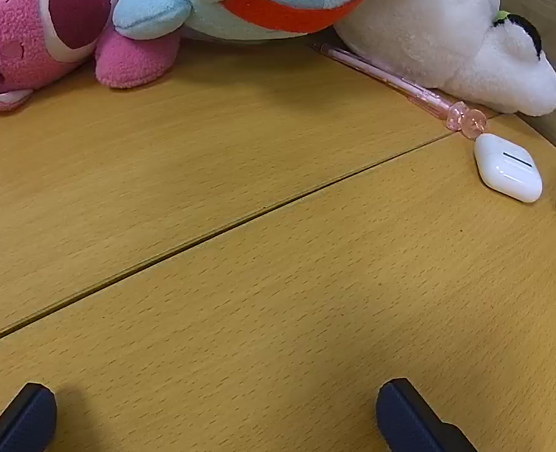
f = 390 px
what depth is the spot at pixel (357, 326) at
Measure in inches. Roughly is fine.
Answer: 5
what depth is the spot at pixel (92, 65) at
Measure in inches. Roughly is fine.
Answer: 10
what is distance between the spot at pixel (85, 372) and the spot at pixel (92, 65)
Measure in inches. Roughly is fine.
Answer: 9
